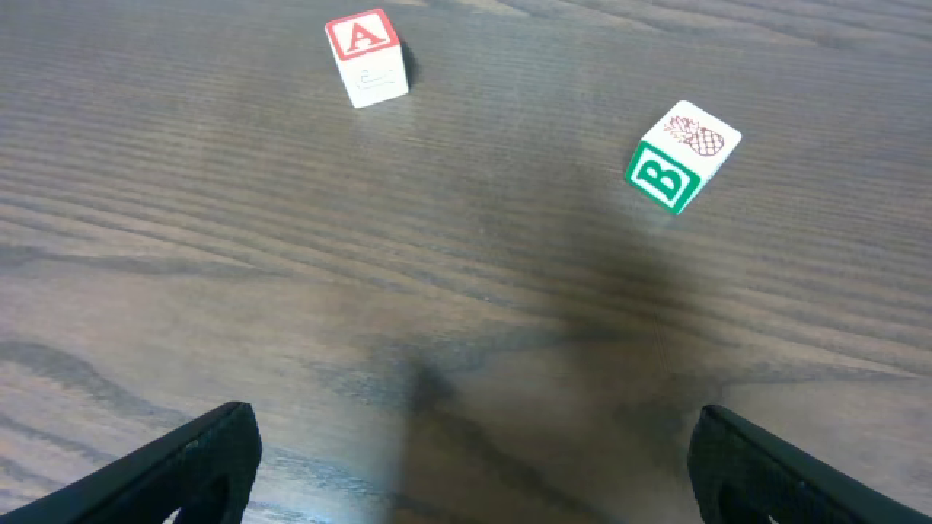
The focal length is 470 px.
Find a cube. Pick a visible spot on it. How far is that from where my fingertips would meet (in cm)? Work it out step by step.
Where the fingertips would meet: pixel (464, 430), depth ~ 9.5 cm
Cube: pixel (688, 144), depth ~ 19.2 cm
Ahead = object depth - fingertip depth = 19.2 - 9.5 = 9.7 cm
Right of the fingertips ~ 9.0 cm
Down from the fingertips ~ -8.2 cm
Distance = sqrt(ahead**2 + right**2 + down**2) = sqrt(9.7**2 + 9.0**2 + (-8.2)**2) = 15.6 cm
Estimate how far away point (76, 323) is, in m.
0.20
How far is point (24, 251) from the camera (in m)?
0.21
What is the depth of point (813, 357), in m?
0.18
